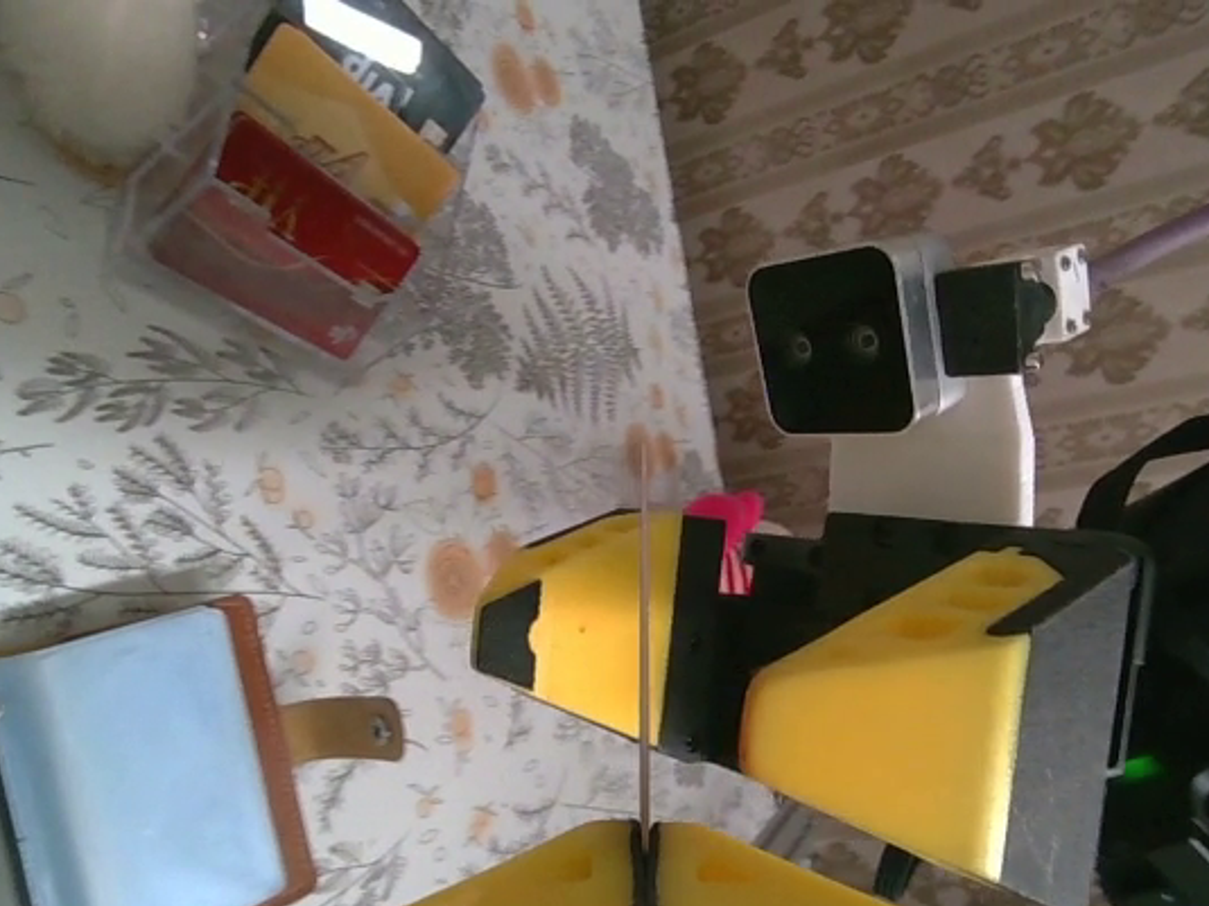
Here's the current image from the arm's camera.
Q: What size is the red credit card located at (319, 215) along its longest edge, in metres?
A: 0.079 meters
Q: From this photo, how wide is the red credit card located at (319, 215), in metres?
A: 0.027 meters
